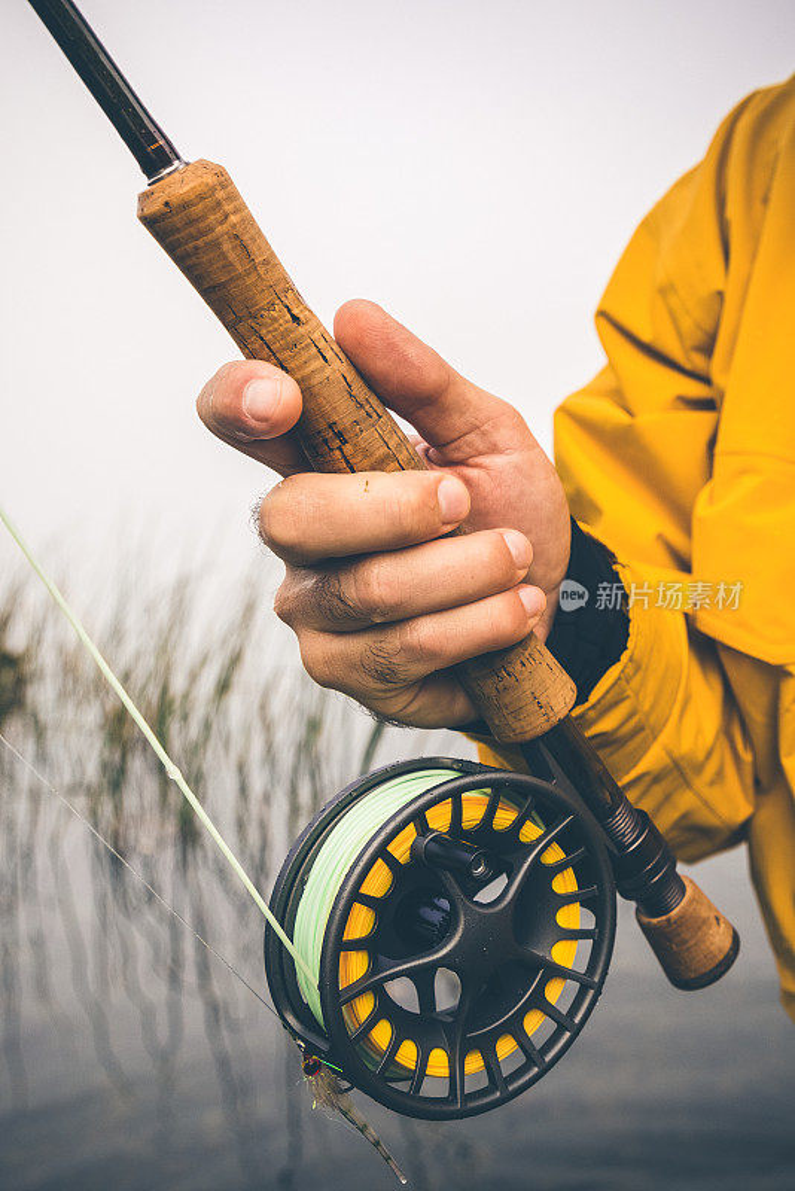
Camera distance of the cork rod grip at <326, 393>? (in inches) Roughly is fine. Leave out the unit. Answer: 12
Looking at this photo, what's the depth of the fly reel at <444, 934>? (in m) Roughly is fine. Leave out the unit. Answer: 0.31
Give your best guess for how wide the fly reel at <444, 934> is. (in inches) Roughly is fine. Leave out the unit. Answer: 4
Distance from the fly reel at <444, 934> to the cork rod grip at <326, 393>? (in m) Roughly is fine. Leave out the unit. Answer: 0.15
